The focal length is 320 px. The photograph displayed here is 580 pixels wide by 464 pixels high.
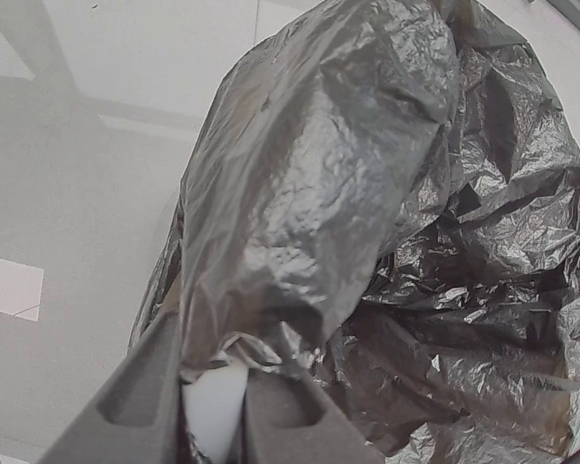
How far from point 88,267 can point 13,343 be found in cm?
11.5

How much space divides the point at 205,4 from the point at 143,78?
0.372 feet

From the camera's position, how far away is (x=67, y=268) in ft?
0.831

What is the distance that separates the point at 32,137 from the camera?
0.225 m

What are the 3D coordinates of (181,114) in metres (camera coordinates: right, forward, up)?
(-0.101, 0.280, 0.111)

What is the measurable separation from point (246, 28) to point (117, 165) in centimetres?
20.4

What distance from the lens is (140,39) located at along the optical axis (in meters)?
0.254

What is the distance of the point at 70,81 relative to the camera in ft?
0.759

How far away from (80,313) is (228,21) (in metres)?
0.337

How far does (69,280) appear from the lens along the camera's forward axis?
0.255 metres

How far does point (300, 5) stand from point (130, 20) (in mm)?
205

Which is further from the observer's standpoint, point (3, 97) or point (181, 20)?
point (181, 20)

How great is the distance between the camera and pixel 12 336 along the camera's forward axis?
23.7 cm

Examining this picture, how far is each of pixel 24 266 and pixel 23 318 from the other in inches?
2.04

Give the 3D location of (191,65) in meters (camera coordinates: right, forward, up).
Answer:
(-0.094, 0.278, 0.164)

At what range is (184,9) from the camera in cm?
26.8

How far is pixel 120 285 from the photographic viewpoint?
275 mm

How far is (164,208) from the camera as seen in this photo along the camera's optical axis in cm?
28.3

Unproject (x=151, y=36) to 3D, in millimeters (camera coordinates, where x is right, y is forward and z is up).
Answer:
(-133, 258, 193)
